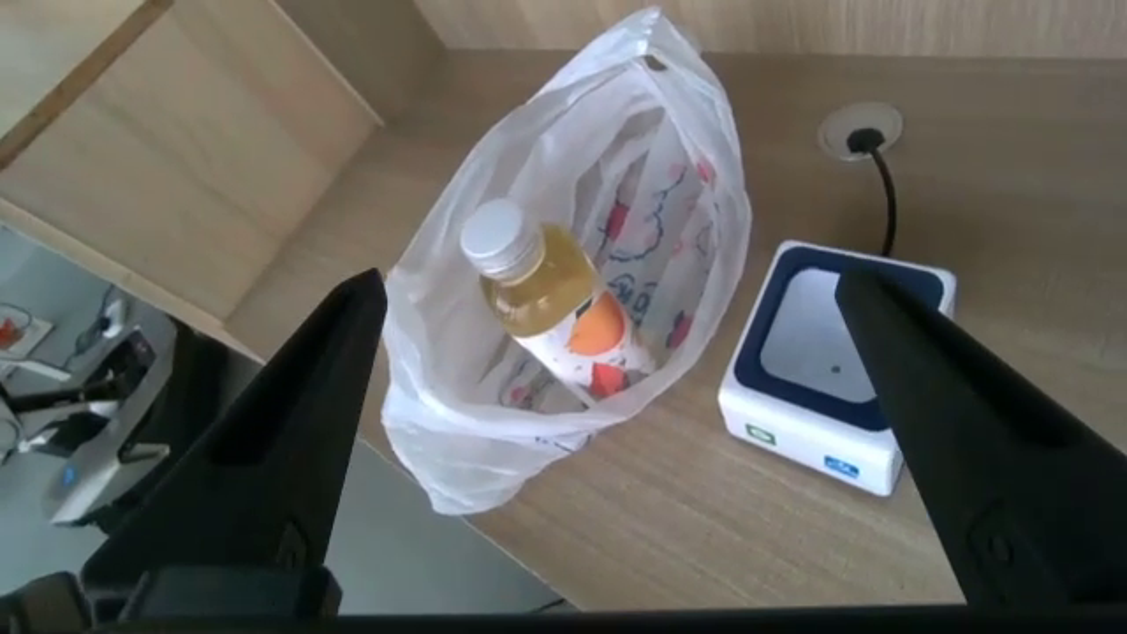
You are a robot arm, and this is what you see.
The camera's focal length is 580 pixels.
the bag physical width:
320 millimeters.
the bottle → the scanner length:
160 millimeters.
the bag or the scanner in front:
The scanner.
